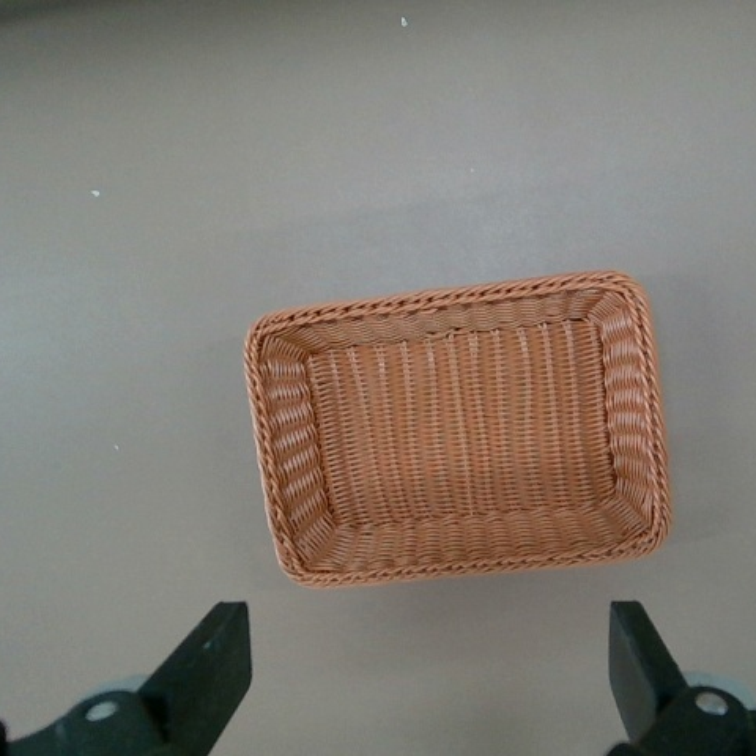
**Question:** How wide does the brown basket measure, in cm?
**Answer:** 24.2 cm

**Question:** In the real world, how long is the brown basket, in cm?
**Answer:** 34.1 cm

